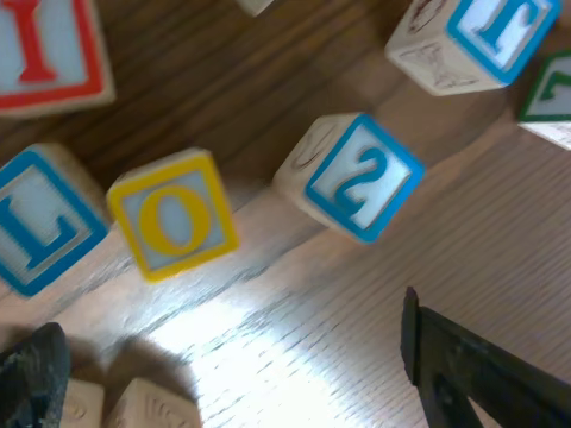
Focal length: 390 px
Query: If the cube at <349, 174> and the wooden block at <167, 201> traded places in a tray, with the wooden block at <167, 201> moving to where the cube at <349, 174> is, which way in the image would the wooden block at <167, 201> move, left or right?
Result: right
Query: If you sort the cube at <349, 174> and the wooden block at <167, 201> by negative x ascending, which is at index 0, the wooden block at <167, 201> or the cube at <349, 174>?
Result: the cube
